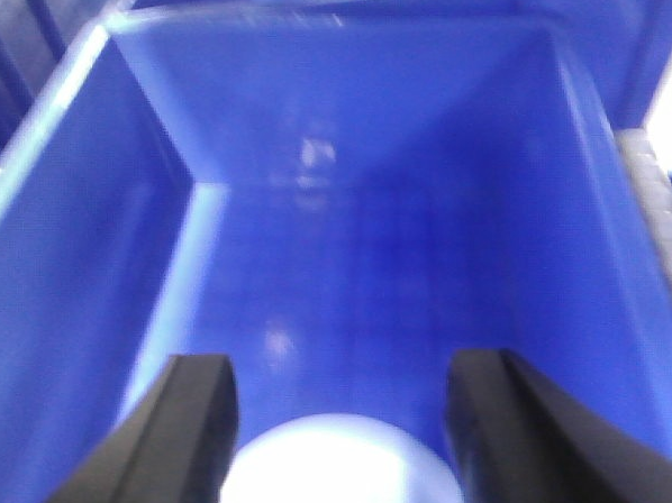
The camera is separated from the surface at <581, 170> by 31 centimeters.
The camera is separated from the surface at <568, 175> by 33 centimeters.
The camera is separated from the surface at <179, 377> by 10 centimeters.
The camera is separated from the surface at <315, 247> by 49 centimeters.
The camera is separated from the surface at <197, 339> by 44 centimeters.
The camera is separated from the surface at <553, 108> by 37 centimeters.
